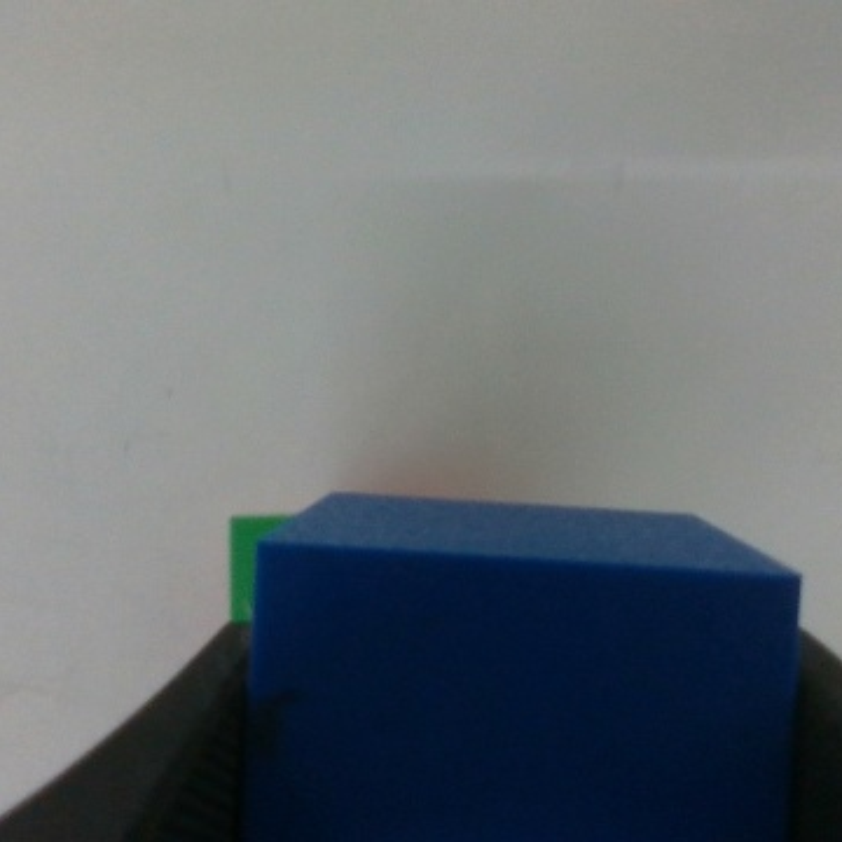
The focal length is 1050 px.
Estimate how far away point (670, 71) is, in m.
0.317
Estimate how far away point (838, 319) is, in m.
0.303
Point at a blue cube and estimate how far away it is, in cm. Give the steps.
Position in the image: (525, 674)
Edges: (252, 666), (797, 681)
Size in pixels = √((797 - 252)² + (681 - 666)²) = 545 px
Physical size ≈ 5.2 cm
Depth = focal length × physical size / size in pixels = 1050 × 5.2 / 545 = 10.0 cm
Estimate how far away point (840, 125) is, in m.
0.312
